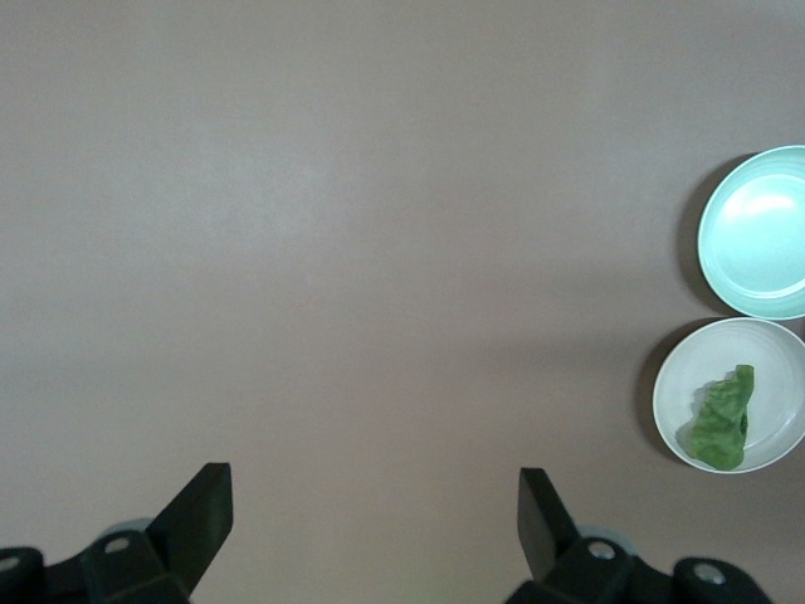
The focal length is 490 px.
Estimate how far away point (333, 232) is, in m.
0.59
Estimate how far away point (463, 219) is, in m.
0.59
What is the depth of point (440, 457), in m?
0.63
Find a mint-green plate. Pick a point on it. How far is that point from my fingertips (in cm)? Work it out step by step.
Where the fingertips would meet: pixel (375, 491), depth ≈ 16.4 cm
Mint-green plate: pixel (752, 219), depth ≈ 56.8 cm
Forward = object depth - fingertip depth = 56.8 - 16.4 = 40.4 cm
Right of the fingertips ≈ 41.8 cm
Down from the fingertips ≈ -16.6 cm
Distance = sqrt(forward^2 + right^2 + down^2) = sqrt(40.4^2 + 41.8^2 + (-16.6)^2) = 60.5 cm
